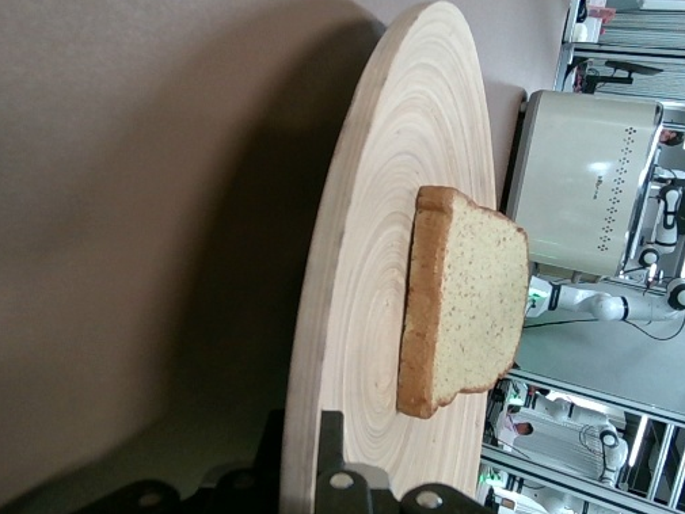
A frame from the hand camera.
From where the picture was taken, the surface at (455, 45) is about 0.22 m away.
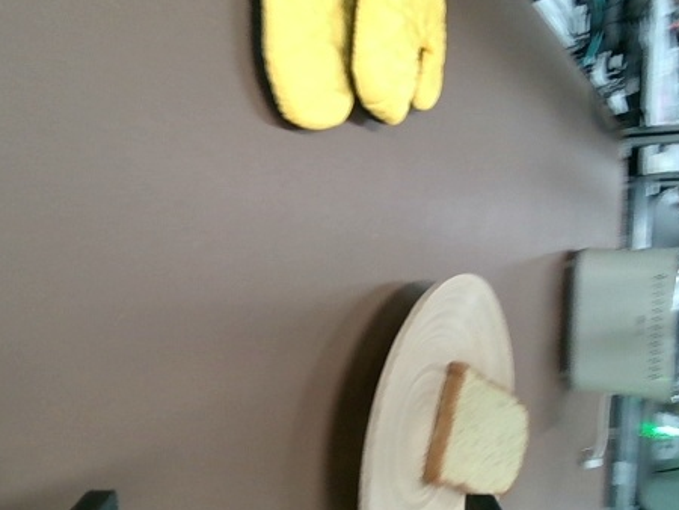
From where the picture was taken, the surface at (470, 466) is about 0.53 m away.
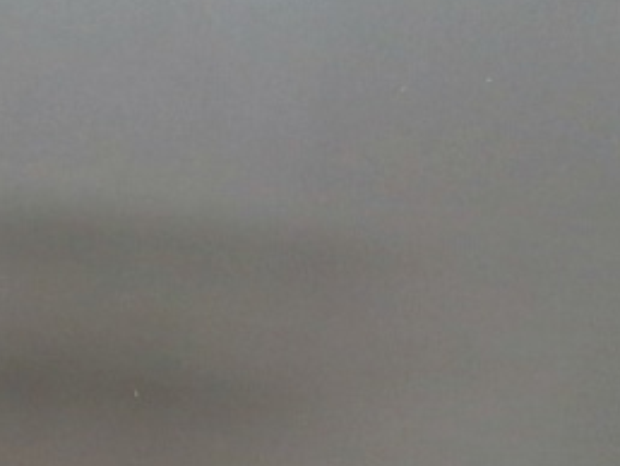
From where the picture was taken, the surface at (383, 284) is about 0.58 m away.
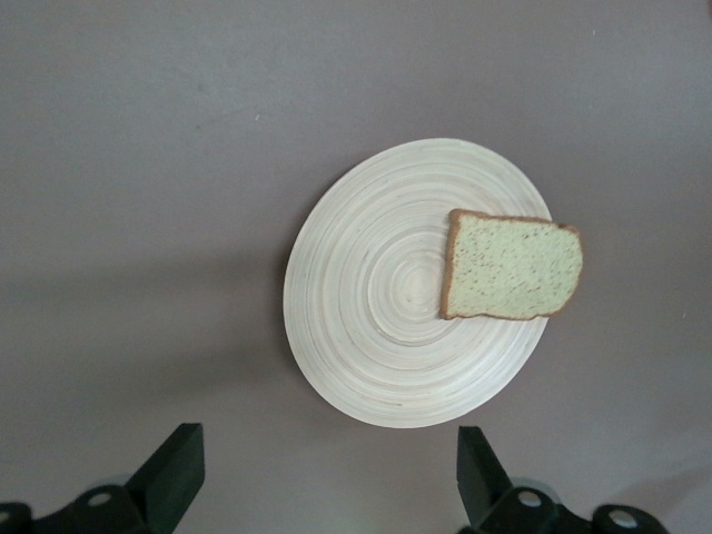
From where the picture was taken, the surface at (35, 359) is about 0.37 m away.
